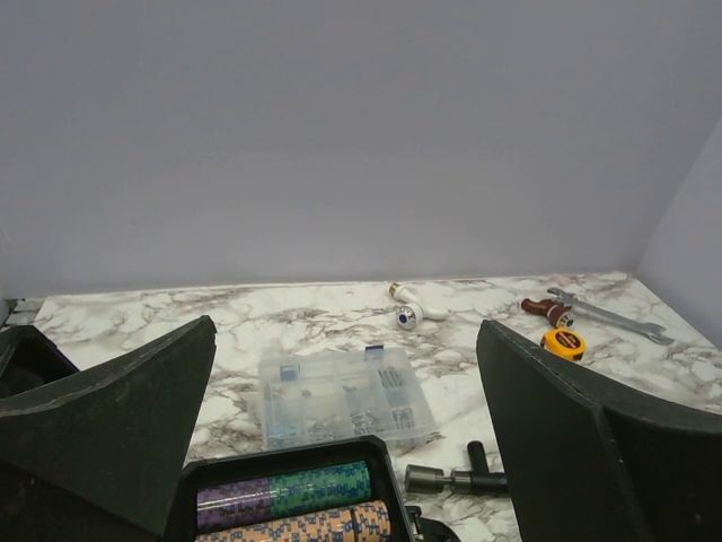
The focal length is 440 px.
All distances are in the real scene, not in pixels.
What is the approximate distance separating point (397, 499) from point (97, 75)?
602 mm

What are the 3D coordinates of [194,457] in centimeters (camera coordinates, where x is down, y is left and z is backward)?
(20.6, 19.2, -49.7)

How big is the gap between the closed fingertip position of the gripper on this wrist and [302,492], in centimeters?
35.1

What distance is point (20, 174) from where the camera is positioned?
23.17 inches

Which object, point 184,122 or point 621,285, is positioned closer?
point 184,122

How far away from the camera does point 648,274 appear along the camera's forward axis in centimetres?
92.1

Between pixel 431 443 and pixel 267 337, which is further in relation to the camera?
pixel 267 337

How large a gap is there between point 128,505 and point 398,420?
1.563 ft

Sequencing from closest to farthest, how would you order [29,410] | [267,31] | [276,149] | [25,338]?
[29,410], [25,338], [267,31], [276,149]

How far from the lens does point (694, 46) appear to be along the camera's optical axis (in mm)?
673

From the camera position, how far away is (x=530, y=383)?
10.3 cm

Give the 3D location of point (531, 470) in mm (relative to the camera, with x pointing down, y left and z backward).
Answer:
(46, -40, -103)

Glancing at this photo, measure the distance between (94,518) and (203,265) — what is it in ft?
2.226

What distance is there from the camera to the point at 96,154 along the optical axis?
592 mm

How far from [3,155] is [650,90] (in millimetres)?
951

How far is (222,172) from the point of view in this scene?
0.642 m

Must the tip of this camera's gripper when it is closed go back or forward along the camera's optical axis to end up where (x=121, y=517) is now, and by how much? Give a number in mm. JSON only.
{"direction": "back", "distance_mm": 55}

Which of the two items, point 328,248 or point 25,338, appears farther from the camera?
point 328,248

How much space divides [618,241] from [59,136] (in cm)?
97.2

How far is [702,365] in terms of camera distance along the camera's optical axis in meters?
0.723

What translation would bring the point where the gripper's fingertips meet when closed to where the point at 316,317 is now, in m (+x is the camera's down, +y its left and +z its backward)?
(0.048, 0.070, -0.566)

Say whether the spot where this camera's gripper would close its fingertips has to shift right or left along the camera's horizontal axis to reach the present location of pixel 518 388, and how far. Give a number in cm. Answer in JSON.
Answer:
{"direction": "right", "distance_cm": 4.6}

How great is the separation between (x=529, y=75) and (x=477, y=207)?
0.219 metres

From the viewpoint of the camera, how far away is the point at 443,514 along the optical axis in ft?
1.565

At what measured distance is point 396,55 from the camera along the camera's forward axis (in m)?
0.595

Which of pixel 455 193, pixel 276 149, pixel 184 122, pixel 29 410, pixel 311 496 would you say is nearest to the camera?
pixel 29 410

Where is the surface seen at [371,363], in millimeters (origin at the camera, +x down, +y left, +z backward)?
(118, -10, -602)
